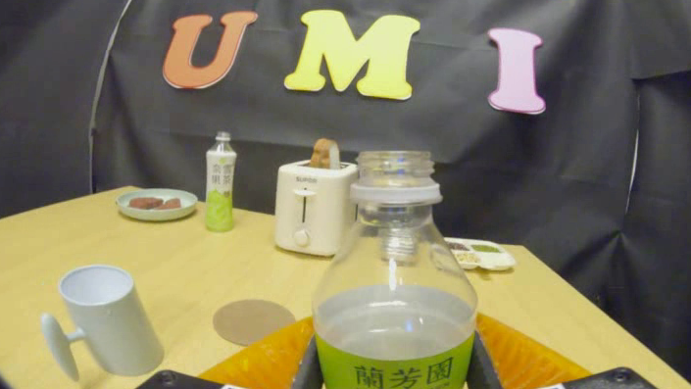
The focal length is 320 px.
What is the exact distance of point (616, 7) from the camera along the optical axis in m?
0.561

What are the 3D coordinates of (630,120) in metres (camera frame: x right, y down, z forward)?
(0.815, -0.253, 0.609)

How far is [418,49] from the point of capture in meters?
0.727

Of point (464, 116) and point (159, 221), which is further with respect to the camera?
point (464, 116)

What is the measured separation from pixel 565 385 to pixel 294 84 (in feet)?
2.744

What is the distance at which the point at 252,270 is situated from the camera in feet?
1.475

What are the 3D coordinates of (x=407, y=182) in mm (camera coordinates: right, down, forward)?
(21, -5, 107)

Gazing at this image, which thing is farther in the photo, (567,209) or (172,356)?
(567,209)

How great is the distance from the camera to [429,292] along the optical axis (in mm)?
97

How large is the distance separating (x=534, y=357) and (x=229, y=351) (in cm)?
27.8

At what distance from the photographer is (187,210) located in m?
0.640

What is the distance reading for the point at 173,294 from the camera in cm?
34.0

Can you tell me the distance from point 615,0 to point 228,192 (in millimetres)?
1370

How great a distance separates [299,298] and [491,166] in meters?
0.593

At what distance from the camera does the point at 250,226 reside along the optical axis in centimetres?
66.0

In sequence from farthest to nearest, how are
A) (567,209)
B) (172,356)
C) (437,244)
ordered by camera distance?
1. (567,209)
2. (172,356)
3. (437,244)

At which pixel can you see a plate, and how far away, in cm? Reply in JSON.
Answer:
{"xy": [157, 204], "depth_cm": 64.4}

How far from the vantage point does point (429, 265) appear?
0.338 ft

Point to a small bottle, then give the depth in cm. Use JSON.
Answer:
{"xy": [220, 182], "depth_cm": 56.9}

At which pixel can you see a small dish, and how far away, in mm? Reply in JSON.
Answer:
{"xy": [484, 253], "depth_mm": 550}

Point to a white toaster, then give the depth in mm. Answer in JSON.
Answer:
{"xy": [314, 208], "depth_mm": 516}
